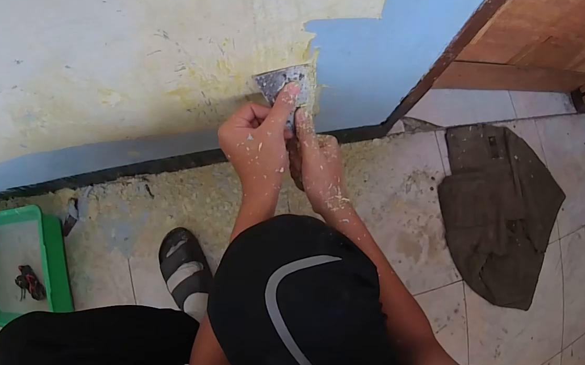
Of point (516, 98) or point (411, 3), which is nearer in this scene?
point (411, 3)

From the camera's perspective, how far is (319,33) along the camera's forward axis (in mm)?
296

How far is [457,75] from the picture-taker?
0.687m

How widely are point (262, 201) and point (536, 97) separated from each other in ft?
3.182

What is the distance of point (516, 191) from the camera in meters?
0.739

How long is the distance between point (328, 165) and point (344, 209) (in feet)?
0.194

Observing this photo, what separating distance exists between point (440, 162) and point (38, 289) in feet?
3.680

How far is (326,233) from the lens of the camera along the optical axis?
253 millimetres

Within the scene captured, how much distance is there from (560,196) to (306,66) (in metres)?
0.945

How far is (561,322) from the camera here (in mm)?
695

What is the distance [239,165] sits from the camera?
14.58 inches

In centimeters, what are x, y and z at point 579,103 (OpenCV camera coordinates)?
(108.0, -28.1, 81.7)

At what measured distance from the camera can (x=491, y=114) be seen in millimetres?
778

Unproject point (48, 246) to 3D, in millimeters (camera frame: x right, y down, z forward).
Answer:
(-572, 160, 585)

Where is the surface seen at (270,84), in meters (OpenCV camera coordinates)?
(-0.026, -0.115, 0.366)

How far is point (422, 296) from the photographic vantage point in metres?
0.699

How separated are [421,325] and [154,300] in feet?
1.928

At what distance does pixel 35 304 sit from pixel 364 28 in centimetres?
92.8

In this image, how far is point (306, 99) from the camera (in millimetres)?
380
